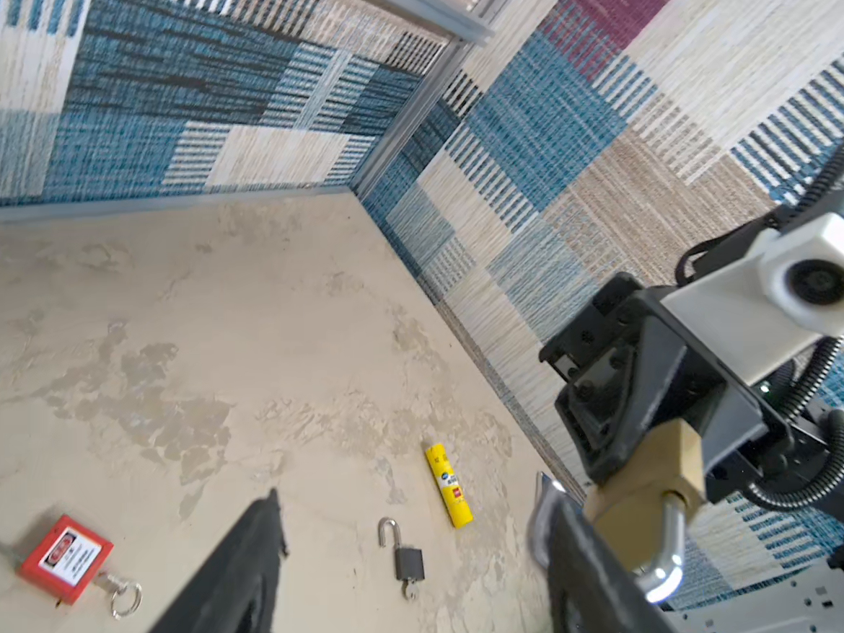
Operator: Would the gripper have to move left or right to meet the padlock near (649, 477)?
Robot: Right for the padlock near (649, 477).
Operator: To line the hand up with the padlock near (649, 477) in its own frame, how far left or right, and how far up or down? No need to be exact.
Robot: Shift 7 centimeters right and 4 centimeters down.
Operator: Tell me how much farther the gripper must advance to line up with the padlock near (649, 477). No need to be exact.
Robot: 4 centimeters forward.
